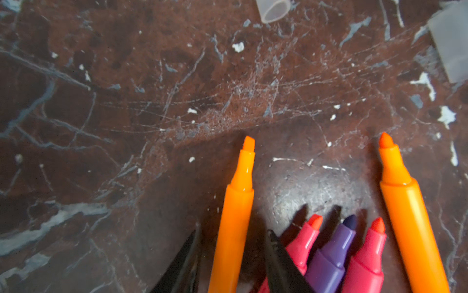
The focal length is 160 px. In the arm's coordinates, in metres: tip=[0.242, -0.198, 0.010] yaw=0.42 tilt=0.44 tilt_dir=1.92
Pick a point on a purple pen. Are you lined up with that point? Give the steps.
Purple pen: pixel (325, 272)
Where the gripper would land: (233, 238)
Error right in the picture ≈ 0.049 m
Error up in the picture ≈ -0.013 m
Picture right, in the arm's axes = (cos(yaw), sin(yaw)) = (cos(0.42), sin(0.42)) = (0.913, 0.408)
Picture up, in the arm's axes = (-sin(yaw), cos(yaw)) = (-0.408, 0.913)
Move = error right × picture right + error up × picture up = 0.049 × (0.913, 0.408) + (-0.013) × (-0.408, 0.913) = (0.050, 0.008) m
Goal = tip + move = (0.242, -0.198) + (0.050, 0.008) = (0.292, -0.190) m
Length of the move = √(0.050² + 0.008²) = 0.051 m
Lined up (within 0.02 m)? 0.051 ≥ 0.02, so no
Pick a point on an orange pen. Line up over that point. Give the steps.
Orange pen: pixel (239, 191)
Where the gripper would land: (233, 238)
Error right in the picture ≈ 0.003 m
Error up in the picture ≈ 0.028 m
Picture right, in the arm's axes = (cos(yaw), sin(yaw)) = (cos(0.42), sin(0.42)) = (0.913, 0.408)
Picture up, in the arm's axes = (-sin(yaw), cos(yaw)) = (-0.408, 0.913)
Move = error right × picture right + error up × picture up = 0.003 × (0.913, 0.408) + 0.028 × (-0.408, 0.913) = (-0.009, 0.027) m
Goal = tip + move = (0.242, -0.198) + (-0.009, 0.027) = (0.233, -0.171) m
Length of the move = √((-0.009)² + 0.027²) = 0.028 m
Lined up already (within 0.02 m)? 0.028 ≥ 0.02, so no
